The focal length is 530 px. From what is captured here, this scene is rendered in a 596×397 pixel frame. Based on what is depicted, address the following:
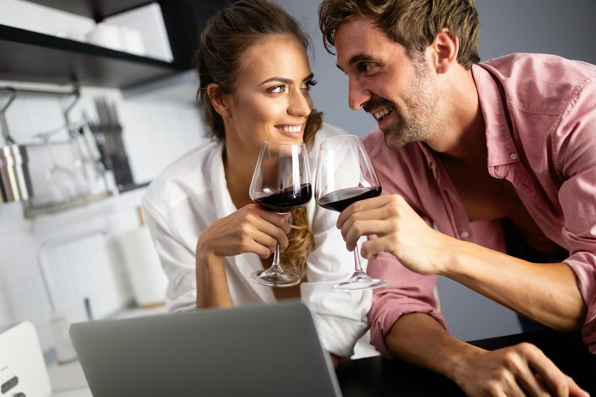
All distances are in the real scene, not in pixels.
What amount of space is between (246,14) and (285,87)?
25 cm

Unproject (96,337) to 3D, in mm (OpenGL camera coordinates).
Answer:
(-288, -198, -757)

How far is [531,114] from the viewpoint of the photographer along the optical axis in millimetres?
1208

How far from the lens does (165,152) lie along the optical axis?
116 inches

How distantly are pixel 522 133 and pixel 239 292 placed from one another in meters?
0.93

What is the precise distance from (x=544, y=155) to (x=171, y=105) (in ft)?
7.54

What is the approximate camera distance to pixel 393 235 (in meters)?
0.89

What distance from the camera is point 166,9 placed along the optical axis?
8.57 ft

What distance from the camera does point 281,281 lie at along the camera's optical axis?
3.61 ft

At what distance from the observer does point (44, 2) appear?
2.17 metres

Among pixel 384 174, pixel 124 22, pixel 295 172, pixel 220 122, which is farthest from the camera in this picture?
pixel 124 22

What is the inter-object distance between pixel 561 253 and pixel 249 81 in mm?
1015

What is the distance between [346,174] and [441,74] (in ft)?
1.70

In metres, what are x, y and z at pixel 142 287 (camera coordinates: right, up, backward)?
(-0.71, -0.41, -2.43)

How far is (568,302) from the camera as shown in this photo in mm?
977

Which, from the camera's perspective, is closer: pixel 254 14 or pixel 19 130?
pixel 254 14

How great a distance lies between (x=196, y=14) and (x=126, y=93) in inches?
20.7

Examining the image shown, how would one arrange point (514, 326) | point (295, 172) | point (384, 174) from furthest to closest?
point (514, 326), point (384, 174), point (295, 172)

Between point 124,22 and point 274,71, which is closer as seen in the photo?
point 274,71

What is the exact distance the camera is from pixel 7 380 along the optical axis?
113 centimetres

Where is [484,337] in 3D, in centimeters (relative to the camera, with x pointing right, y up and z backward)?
(81, -60, -229)

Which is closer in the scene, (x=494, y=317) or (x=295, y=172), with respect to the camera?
(x=295, y=172)

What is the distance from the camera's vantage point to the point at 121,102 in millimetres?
2631
